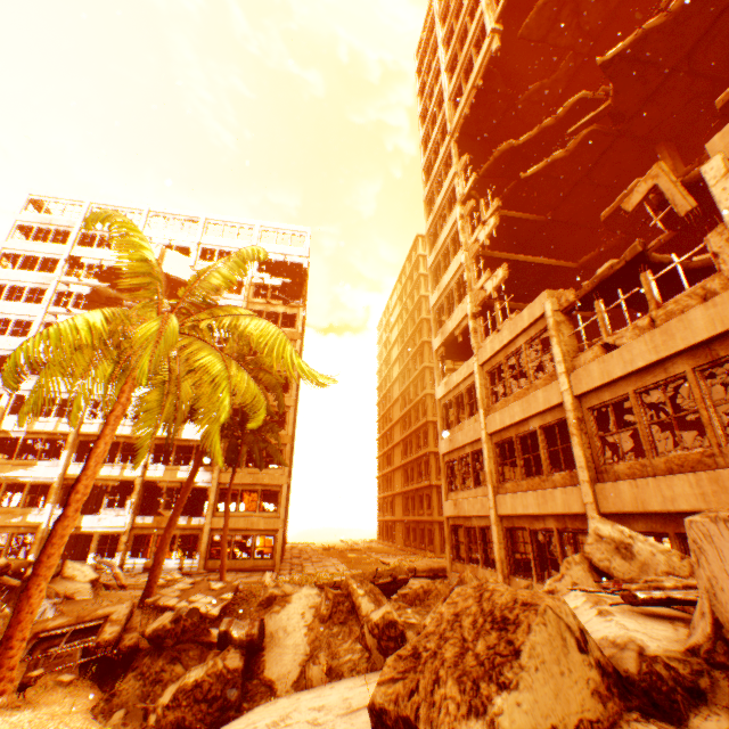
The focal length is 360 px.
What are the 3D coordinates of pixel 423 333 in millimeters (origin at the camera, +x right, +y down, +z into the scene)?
(6639, -3545, 41250)

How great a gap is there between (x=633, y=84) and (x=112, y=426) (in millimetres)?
20569

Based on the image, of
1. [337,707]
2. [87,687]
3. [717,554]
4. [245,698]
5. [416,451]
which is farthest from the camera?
[416,451]

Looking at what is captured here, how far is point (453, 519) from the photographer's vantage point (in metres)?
17.4

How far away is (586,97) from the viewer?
16.6 metres

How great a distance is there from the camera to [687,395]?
10773 mm

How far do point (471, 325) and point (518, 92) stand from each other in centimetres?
1682

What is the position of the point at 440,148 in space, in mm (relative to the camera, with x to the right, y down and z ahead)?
(4994, -14231, 24031)

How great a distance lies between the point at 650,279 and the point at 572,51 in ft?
56.4

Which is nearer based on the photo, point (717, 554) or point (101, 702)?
point (717, 554)

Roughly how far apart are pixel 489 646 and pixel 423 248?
46768 millimetres

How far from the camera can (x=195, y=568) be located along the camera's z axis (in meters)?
24.2

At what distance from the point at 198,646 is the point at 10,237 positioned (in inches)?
1531

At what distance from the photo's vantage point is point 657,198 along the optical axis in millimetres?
10789

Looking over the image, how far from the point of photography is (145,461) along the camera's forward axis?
25.8m

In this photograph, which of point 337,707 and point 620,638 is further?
point 337,707

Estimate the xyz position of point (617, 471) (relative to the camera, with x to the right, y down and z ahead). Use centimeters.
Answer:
(604, 254, 869)

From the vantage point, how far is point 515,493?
12461 millimetres

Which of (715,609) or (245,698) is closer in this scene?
(715,609)

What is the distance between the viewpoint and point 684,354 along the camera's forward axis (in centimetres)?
739

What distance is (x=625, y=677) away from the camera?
2652 mm

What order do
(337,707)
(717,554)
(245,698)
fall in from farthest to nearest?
(245,698)
(337,707)
(717,554)

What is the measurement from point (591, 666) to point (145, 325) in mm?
7380
